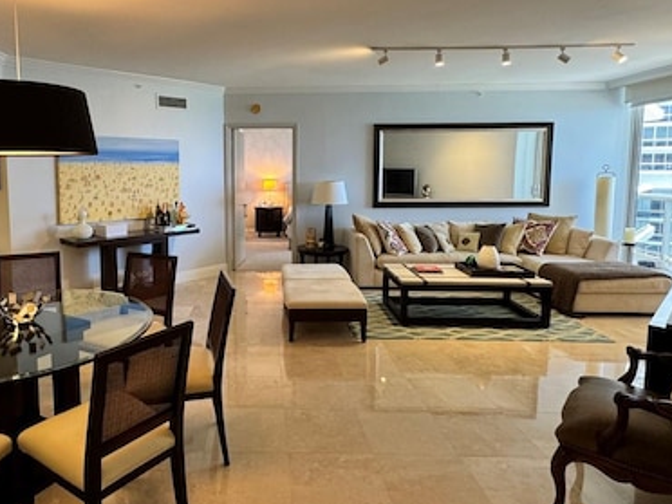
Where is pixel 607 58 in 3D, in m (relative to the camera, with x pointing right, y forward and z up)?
(2.59, 5.51, 1.91)

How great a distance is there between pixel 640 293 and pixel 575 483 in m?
3.37

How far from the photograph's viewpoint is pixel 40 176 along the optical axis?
4657mm

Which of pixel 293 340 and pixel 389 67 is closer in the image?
pixel 293 340

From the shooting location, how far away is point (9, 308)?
7.83 ft

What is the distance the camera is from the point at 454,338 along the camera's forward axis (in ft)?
15.6

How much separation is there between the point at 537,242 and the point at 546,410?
355cm

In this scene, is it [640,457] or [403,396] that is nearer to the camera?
[640,457]

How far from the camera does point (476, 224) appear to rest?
7.02 m

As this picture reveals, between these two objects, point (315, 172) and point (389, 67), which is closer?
point (389, 67)

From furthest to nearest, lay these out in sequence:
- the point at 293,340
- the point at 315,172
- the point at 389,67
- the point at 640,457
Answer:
the point at 315,172 → the point at 389,67 → the point at 293,340 → the point at 640,457

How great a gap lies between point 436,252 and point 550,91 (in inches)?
105

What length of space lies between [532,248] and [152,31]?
4.97 metres

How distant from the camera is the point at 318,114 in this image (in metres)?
6.86

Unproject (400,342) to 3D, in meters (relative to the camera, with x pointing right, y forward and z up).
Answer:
(0.49, 4.58, -0.73)

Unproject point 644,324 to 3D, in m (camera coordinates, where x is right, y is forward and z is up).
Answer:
(2.75, 5.44, -0.63)

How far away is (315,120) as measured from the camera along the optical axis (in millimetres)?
6867

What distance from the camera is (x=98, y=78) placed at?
5.07 m

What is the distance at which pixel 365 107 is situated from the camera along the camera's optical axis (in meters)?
6.95

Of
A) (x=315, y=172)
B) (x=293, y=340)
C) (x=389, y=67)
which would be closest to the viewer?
(x=293, y=340)

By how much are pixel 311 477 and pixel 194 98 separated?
494 cm

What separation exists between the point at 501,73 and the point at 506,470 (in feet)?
15.3

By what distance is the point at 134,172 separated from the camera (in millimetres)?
5531
